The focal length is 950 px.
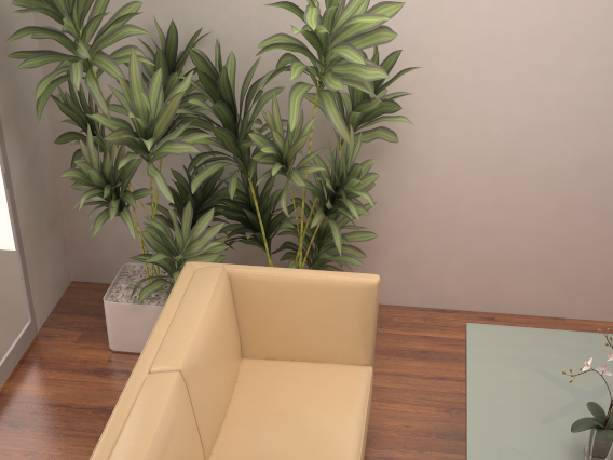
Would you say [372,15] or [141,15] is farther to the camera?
[141,15]

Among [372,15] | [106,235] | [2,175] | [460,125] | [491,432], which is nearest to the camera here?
[491,432]

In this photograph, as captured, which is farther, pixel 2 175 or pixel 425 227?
pixel 425 227

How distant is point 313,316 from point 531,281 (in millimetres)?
1623

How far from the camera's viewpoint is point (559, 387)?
3.81m

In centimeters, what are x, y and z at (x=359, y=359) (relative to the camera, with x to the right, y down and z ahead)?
(24, 57, 421)

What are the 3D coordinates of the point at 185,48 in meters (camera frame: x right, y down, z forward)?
(-0.61, -0.90, 4.94)

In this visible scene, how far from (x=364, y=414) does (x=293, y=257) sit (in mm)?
1201

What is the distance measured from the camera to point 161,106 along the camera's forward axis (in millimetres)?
4379

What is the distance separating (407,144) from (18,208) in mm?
2005

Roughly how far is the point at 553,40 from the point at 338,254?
55.2 inches

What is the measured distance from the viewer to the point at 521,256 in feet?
17.1

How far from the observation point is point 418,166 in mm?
5060

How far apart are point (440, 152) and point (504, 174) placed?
341mm

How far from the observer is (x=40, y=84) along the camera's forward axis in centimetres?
421

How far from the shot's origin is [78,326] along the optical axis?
5.19m

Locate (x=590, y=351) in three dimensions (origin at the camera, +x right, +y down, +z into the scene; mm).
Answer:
(1185, 510, 4041)

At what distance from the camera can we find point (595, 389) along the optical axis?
12.5 ft

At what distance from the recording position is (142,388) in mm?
3334

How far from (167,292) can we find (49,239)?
80cm

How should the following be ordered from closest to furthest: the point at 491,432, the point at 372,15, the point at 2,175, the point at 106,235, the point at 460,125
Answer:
the point at 491,432, the point at 372,15, the point at 2,175, the point at 460,125, the point at 106,235

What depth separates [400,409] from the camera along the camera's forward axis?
457cm
